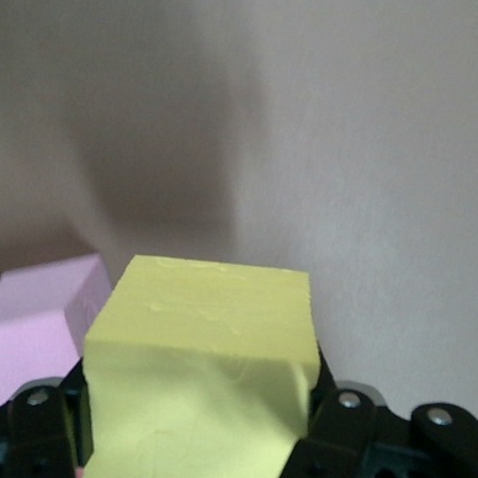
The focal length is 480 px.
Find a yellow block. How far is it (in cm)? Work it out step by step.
Location: (202, 356)
Endpoints: (84, 367), (318, 367)
Span in pixels = 318 - 84 = 234 px
True span ~ 6.0 cm
Depth = focal length * true span / span in pixels = 480 * 6.0 / 234 = 12.3 cm
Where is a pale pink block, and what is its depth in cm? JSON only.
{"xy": [19, 336], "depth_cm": 21.5}
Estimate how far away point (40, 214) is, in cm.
26.8
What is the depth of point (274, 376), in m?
0.120
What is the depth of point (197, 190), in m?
0.265
